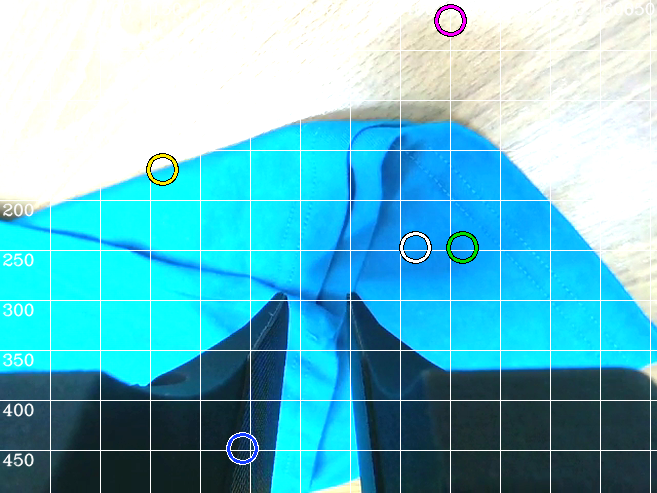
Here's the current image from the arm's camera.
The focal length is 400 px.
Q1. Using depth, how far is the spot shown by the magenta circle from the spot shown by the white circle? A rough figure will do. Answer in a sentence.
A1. I'd say 0.07m.

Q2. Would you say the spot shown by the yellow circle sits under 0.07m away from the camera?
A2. no

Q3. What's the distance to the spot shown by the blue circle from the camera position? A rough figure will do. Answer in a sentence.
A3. The spot shown by the blue circle sits about 0.08m away.

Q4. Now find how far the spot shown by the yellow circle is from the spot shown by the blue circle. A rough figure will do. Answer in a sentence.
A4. The distance is about 0.12m.

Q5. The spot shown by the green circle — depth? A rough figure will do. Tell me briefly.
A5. Close to 0.14m.

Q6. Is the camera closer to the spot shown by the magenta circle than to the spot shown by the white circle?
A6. yes

